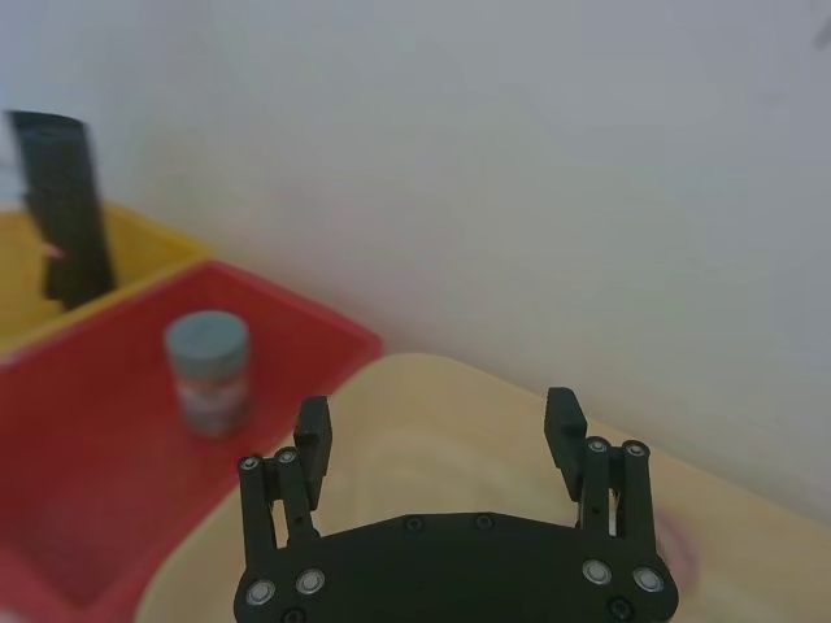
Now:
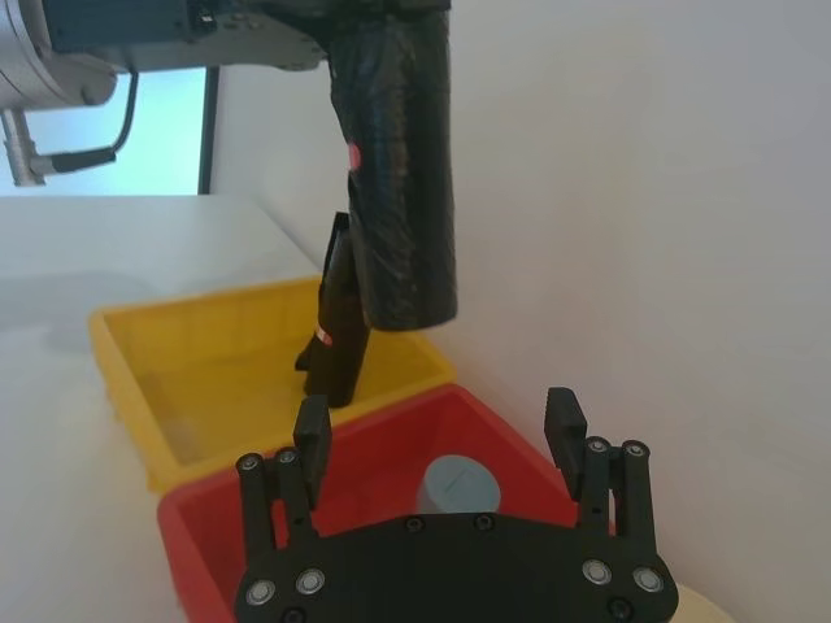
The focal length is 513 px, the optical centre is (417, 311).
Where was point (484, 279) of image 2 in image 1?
[216, 154]
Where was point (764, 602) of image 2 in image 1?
[498, 348]
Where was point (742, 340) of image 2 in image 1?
[417, 130]
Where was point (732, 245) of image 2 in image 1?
[382, 43]
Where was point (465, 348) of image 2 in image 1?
[226, 230]
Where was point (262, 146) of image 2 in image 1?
out of view
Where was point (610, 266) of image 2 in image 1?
[307, 100]
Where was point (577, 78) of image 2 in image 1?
out of view
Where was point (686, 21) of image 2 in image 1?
out of view
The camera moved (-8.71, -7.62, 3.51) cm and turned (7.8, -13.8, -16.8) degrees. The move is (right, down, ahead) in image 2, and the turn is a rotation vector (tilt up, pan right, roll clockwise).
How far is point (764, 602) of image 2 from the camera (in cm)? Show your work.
Same point in image 1: (498, 348)
Lens distortion: small
Corrected for the turn = (498, 348) rotated by (-7.8, 13.8, 16.8) degrees = (607, 467)
Parallax in x = 607 - 764 = -157 px
Pixels from centre = 607 - 417 = 190 px
Depth = (focal length * move right - pixels from centre * move ahead) / parallax = (513 * (-8.71) - 190 * 3.51) / (-157) = (-4468.23 - 666.9) / (-157) = -5135.13 / (-157) = 32.7 cm
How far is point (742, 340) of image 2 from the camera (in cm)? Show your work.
Same point in image 1: (417, 130)
Lens distortion: small
Corrected for the turn = (417, 130) rotated by (-7.8, 13.8, 16.8) degrees = (582, 225)
Parallax in x = 582 - 742 = -160 px
Pixels from centre = 582 - 417 = 165 px
Depth = (focal length * move right - pixels from centre * move ahead) / parallax = (513 * (-8.71) - 165 * 3.51) / (-160) = (-4468.23 - 579.15) / (-160) = -5047.38 / (-160) = 31.5 cm
